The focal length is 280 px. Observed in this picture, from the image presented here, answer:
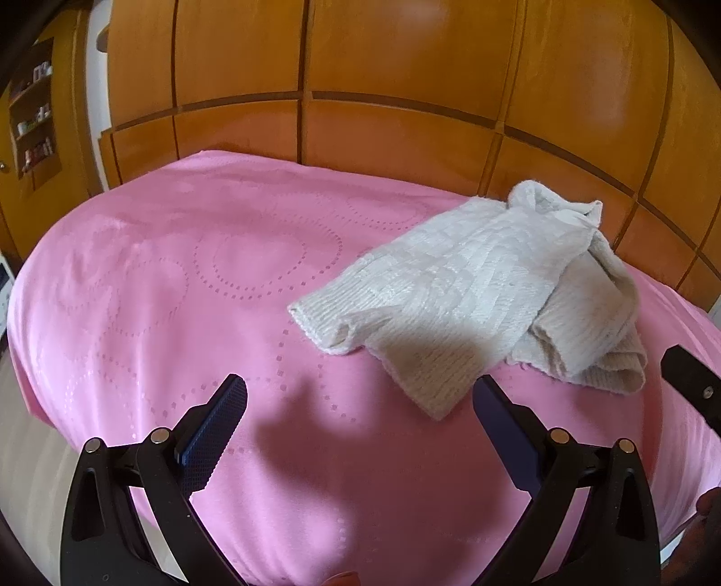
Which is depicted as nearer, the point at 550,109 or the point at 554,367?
the point at 554,367

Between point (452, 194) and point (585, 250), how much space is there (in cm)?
23.0

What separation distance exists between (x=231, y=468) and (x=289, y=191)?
1.096 feet

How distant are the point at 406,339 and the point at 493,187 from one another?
0.423 meters

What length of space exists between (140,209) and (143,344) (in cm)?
27.8

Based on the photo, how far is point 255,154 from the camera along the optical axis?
0.505 metres

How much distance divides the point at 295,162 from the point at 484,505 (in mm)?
597

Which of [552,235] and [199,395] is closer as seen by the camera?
[199,395]

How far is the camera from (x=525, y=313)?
185mm

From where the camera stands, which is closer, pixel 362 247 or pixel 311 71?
pixel 362 247

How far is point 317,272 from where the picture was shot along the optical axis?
23.6 cm

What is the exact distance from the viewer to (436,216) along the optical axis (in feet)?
1.053

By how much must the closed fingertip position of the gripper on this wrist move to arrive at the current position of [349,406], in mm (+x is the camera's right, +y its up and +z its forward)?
(-7, -28, 26)

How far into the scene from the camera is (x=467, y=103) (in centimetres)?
36.6

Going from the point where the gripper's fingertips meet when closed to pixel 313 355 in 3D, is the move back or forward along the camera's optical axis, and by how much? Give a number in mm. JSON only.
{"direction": "forward", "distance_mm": 48}

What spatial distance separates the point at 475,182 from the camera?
1.491 ft

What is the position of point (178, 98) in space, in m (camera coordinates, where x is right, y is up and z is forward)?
(-0.433, 0.481, 0.417)

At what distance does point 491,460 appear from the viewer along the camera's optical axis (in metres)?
0.135

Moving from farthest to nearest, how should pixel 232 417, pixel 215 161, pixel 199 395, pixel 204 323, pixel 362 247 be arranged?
pixel 215 161 → pixel 362 247 → pixel 204 323 → pixel 199 395 → pixel 232 417

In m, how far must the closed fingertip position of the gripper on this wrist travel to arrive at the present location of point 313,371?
0.051

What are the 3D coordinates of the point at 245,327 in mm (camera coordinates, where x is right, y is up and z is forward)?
(-83, -20, 188)

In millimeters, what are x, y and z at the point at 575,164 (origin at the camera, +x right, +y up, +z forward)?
(413, 263, 367)

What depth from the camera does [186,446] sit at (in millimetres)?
62

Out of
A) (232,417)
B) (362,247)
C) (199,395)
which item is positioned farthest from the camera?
(362,247)

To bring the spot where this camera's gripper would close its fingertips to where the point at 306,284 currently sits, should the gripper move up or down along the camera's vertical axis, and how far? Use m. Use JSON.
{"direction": "up", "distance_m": 0.048}

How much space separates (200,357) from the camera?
0.166m

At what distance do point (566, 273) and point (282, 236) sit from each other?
29.0 centimetres
